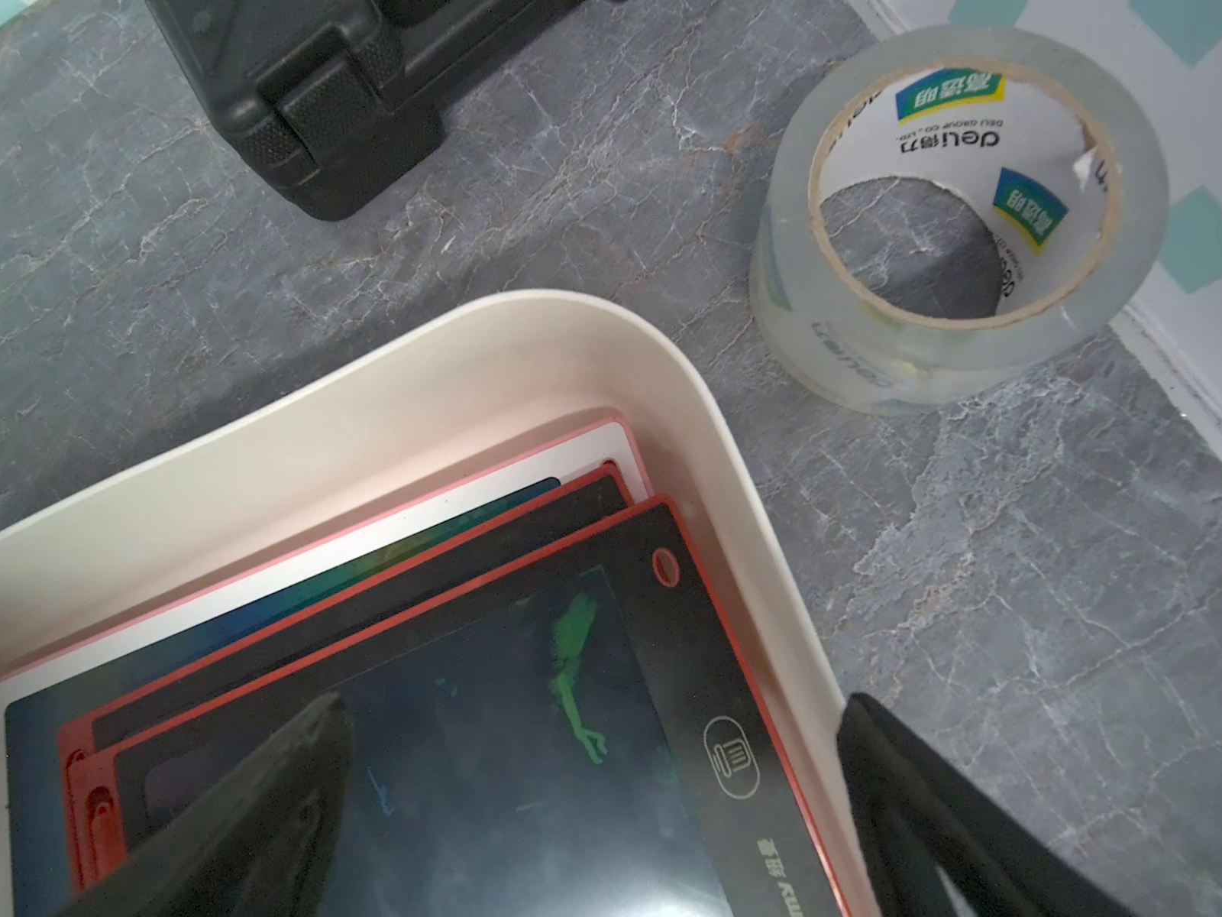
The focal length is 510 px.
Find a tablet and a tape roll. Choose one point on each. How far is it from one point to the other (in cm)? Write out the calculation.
Tablet: at (591, 498), depth ≈ 16.8 cm
Tape roll: at (988, 112), depth ≈ 16.4 cm
Difference across the image ≈ 17.2 cm
Depth difference = 16.8 - 16.4 = 0.4 cm
Distance = sqrt(difference across the image^2 + depth difference^2) = sqrt(17.2^2 + 0.4^2) = 17.2 cm
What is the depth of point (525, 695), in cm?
15.7
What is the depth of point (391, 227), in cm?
23.5
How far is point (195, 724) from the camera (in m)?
0.175
